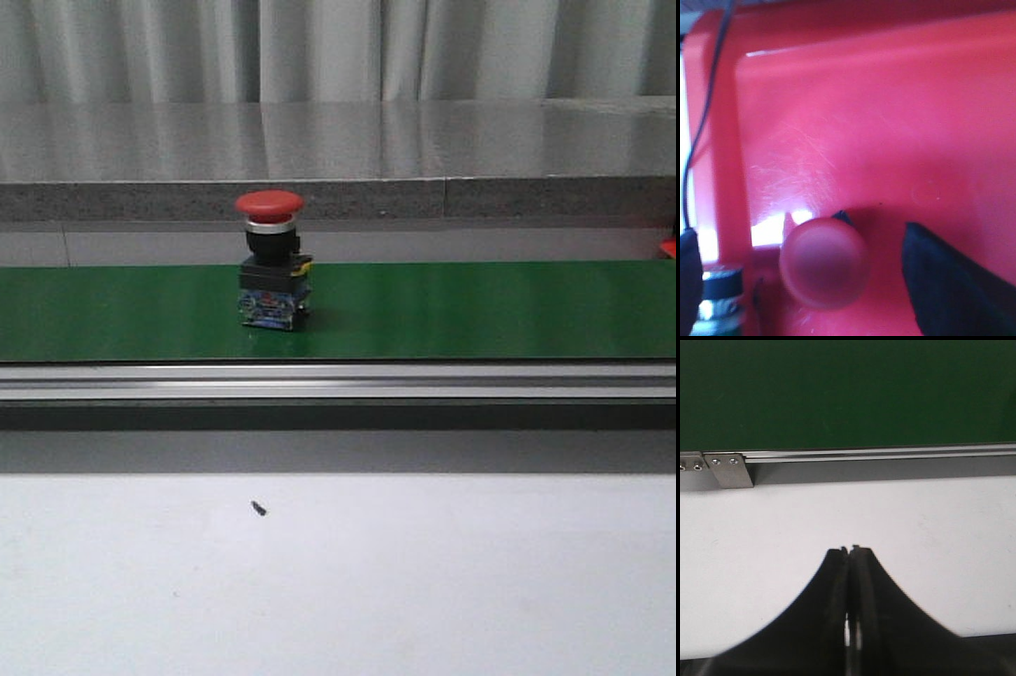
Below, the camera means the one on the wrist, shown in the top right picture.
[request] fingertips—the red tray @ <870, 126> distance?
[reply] Looks like 125 millimeters.
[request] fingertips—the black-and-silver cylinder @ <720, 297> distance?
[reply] Looks like 57 millimeters.
